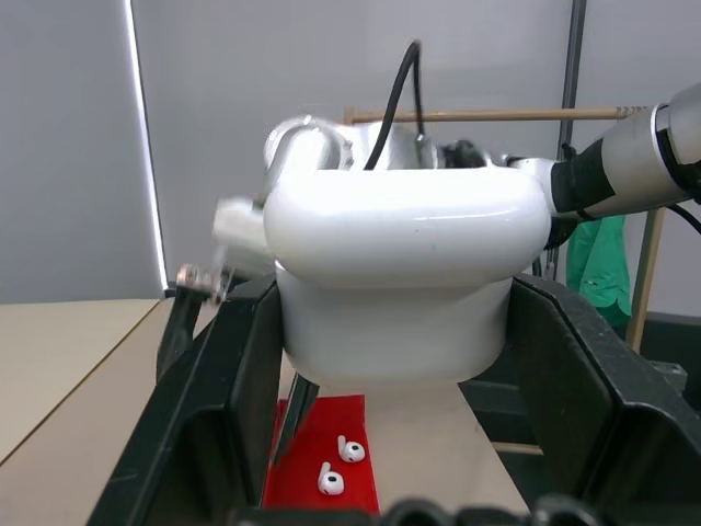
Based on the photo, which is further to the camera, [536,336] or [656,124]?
[656,124]

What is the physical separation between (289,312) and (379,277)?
0.024 metres

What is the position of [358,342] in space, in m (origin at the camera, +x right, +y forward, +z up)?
(0.002, 0.091, -0.016)

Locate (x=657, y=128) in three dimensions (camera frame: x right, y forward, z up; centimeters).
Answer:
(20.5, 28.4, 9.1)

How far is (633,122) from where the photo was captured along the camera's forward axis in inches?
11.93

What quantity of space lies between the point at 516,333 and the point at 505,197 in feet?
0.104

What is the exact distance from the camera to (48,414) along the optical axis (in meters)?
0.404

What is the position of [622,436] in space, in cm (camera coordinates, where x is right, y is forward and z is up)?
(3.8, 6.0, -2.4)

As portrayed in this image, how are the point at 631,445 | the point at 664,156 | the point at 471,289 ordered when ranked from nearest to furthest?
the point at 631,445 → the point at 471,289 → the point at 664,156

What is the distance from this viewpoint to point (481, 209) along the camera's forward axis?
0.074 meters

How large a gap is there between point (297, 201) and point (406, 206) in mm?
19

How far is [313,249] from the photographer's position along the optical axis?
0.074 m

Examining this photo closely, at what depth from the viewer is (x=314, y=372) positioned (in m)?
0.094

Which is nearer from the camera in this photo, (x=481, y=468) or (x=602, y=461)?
(x=602, y=461)

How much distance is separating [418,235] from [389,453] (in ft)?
0.977

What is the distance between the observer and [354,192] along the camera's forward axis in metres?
0.076

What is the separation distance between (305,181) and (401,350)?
0.040 m

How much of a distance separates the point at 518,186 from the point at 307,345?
52 millimetres

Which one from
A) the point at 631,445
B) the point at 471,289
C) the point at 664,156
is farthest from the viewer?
the point at 664,156

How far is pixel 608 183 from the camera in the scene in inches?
12.43

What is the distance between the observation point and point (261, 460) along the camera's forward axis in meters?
0.072

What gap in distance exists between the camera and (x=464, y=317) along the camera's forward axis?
0.090 meters

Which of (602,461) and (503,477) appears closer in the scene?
(602,461)
